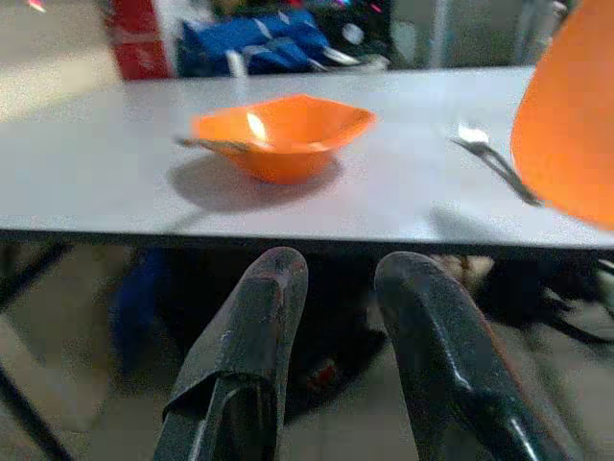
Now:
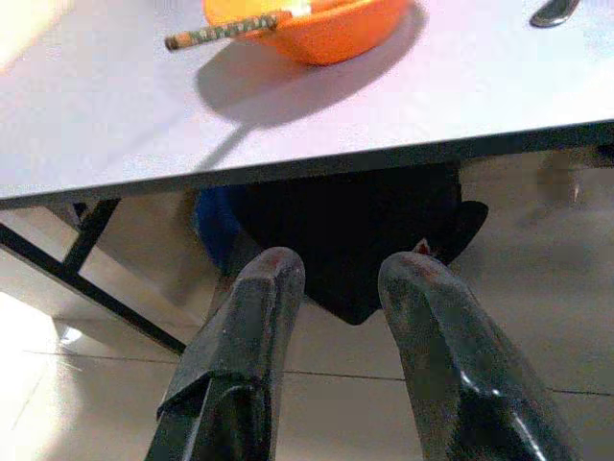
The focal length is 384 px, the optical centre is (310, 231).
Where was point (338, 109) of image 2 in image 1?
[278, 212]
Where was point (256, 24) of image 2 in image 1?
[236, 146]
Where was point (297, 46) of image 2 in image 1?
[258, 166]
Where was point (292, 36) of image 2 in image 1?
[256, 160]
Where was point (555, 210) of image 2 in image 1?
hidden
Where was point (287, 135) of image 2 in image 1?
[238, 222]
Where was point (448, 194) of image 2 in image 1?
[356, 320]
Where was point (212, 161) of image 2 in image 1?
[176, 229]
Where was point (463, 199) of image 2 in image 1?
[369, 330]
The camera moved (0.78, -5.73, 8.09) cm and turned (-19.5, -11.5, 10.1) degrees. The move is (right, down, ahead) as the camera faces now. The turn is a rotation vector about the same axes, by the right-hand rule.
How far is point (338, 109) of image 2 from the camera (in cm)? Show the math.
In image 1: (278, 212)
Lens distortion: small
Corrected for the turn = (278, 212) rotated by (19.5, 11.5, -10.1) degrees = (341, 73)
Disparity in y = 73 − 109 = -36 px
Pixels from centre = 73 − 231 = -158 px
Depth = (focal length × move down − pixels from centre × move ahead) ÷ disparity = (384 × (-5.73) − (-158) × 8.09) ÷ (-36) = (-2200.32 − (-1278.22)) ÷ (-36) = -922.1 ÷ (-36) = 25.6 cm
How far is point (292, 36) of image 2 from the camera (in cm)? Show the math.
In image 1: (256, 160)
Lens distortion: small
Corrected for the turn = (256, 160) rotated by (19.5, 11.5, -10.1) degrees = (306, 17)
Disparity in y = 17 − 36 = -19 px
Pixels from centre = 17 − 231 = -214 px
Depth = (focal length × move down − pixels from centre × move ahead) ÷ disparity = (384 × (-5.73) − (-214) × 8.09) ÷ (-19) = (-2200.32 − (-1731.26)) ÷ (-19) = -469.06 ÷ (-19) = 24.7 cm
